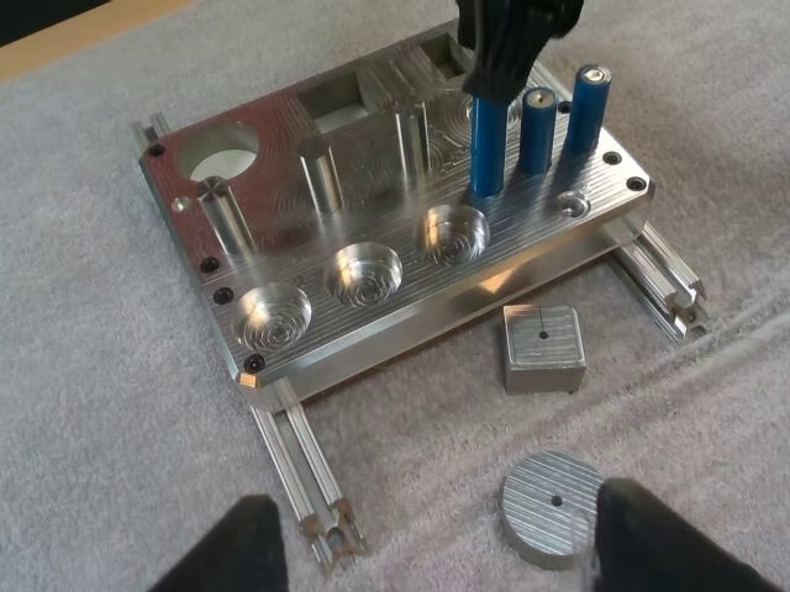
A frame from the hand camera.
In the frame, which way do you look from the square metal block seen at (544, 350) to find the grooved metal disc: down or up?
down

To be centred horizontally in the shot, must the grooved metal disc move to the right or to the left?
left

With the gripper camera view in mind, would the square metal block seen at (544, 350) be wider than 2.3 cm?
Yes.

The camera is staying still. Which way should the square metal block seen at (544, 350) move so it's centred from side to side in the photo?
left

